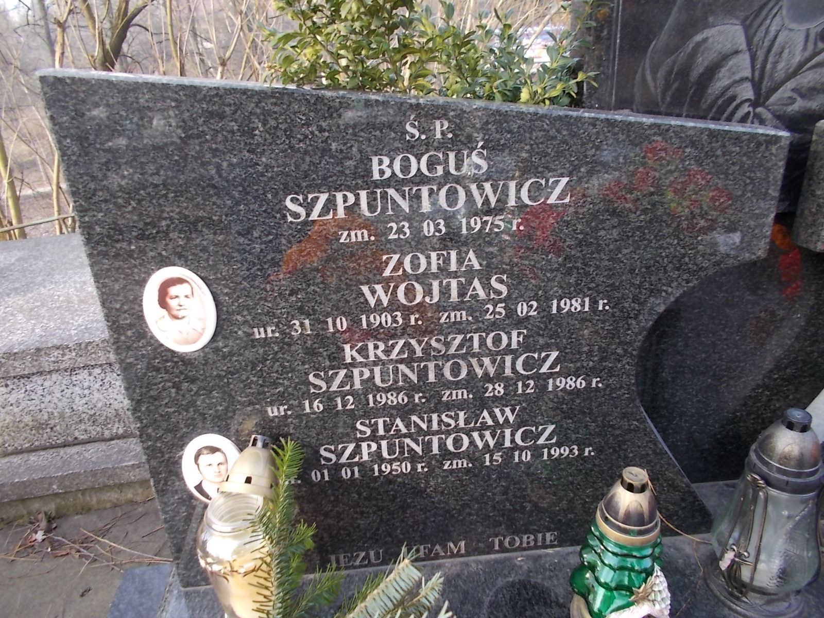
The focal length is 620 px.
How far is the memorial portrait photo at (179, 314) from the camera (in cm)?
80.3
